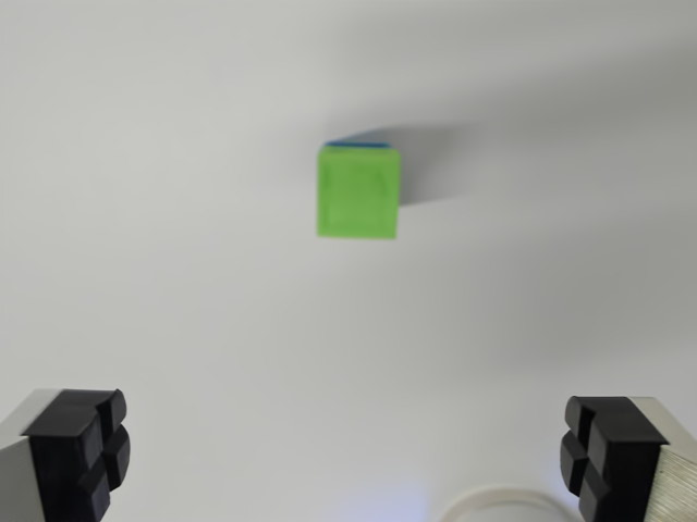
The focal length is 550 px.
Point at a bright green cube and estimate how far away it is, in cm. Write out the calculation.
Location: (359, 176)
Opposite edges: (318, 191), (399, 191)
Size in pixels = 399 - 318 = 81 px
True size ≈ 5.2 cm
Distance = focal length * true size / size in pixels = 550 * 5.2 / 81 = 35.3 cm
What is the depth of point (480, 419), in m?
0.52
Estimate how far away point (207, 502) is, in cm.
55.8
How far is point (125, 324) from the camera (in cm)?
50.2
